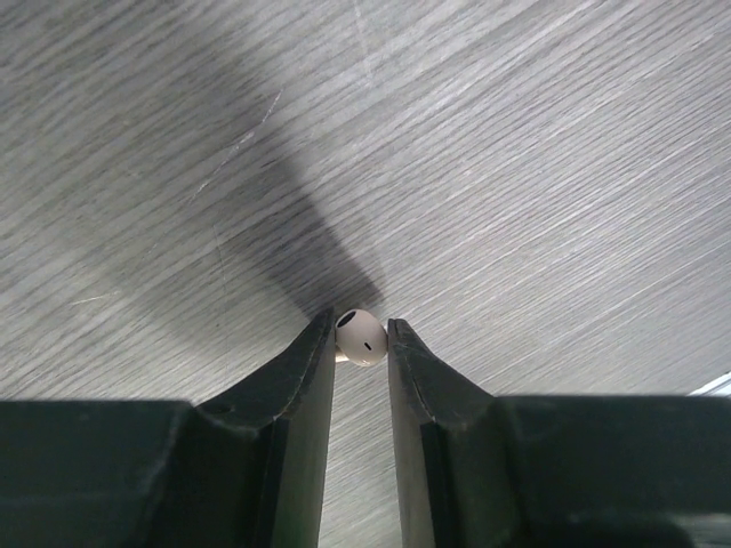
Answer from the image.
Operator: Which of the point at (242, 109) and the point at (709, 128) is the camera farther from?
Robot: The point at (709, 128) is the more distant one.
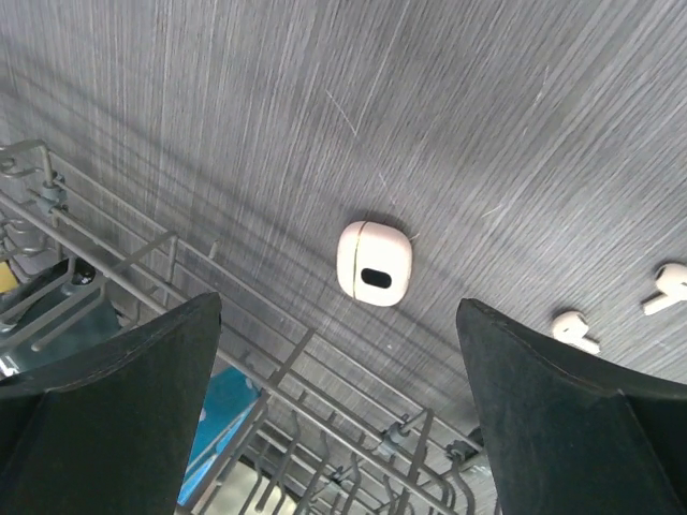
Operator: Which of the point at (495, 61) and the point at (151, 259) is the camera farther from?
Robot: The point at (151, 259) is the more distant one.
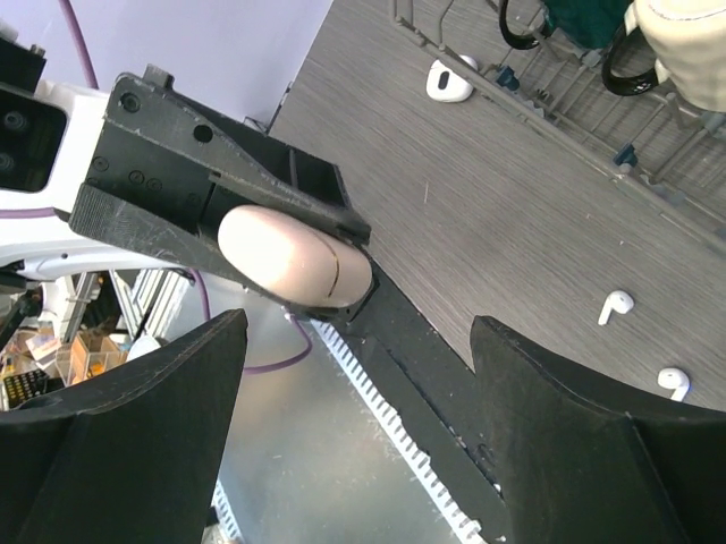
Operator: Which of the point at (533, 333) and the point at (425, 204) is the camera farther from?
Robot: The point at (425, 204) is the more distant one.
